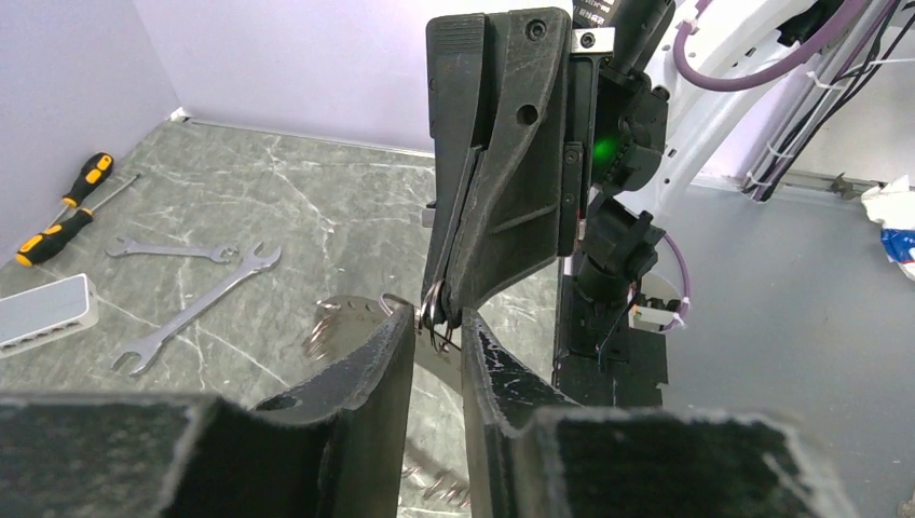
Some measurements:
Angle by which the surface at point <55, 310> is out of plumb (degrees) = 88 deg
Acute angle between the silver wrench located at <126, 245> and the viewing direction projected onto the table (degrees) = 90 deg
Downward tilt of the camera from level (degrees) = 49 deg
